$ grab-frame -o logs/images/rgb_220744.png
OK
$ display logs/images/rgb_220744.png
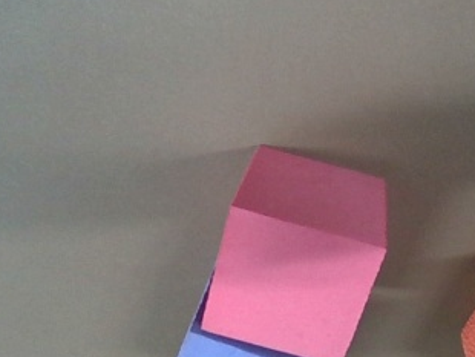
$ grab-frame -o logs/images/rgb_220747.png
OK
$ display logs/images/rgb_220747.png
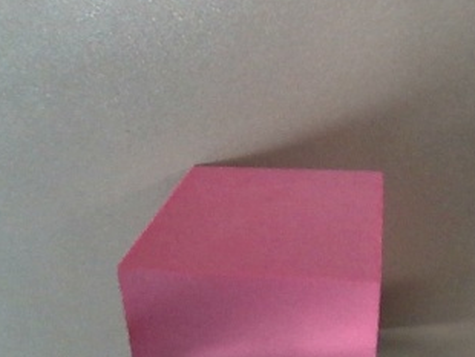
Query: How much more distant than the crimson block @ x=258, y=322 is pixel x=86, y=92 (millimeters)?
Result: by 51mm
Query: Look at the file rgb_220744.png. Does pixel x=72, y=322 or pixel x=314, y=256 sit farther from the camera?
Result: Probably pixel x=72, y=322.
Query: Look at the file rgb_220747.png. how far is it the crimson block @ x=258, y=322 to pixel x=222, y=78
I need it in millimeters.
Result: 74mm
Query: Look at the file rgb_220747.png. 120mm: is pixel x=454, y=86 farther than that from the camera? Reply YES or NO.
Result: YES.
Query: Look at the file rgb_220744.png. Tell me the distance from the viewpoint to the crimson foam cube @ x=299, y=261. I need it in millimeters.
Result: Somewhere near 221mm.
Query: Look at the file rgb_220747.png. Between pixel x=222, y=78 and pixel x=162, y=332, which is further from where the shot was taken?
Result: Pixel x=222, y=78, by depth.
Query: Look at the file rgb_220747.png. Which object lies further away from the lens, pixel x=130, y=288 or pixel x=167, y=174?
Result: My answer is pixel x=167, y=174.
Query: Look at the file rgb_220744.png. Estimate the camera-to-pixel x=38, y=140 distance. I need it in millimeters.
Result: 290mm.
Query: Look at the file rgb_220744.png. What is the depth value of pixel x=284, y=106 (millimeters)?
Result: 258mm or so.
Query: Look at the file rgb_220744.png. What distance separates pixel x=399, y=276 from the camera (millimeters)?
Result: 285mm.
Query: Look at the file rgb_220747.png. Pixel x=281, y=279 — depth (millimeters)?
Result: The camera is 129mm from pixel x=281, y=279.
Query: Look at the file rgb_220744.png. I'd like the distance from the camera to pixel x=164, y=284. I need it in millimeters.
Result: 314mm from the camera.
